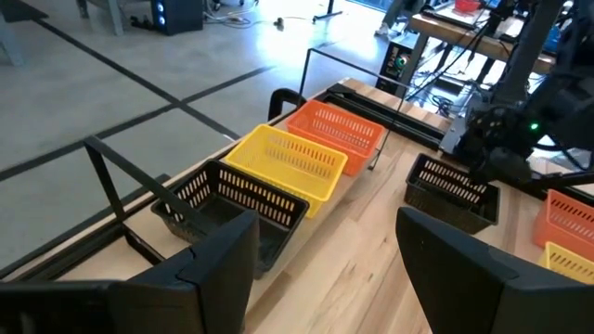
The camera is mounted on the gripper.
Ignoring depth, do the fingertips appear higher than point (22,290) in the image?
Yes.
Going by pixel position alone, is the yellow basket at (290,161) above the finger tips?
Yes.
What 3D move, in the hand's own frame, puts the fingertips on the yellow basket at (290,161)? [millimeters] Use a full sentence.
In the end effector's own frame, reaching the yellow basket at (290,161) takes a move of 28 millimeters left, 102 millimeters down and 377 millimeters forward.
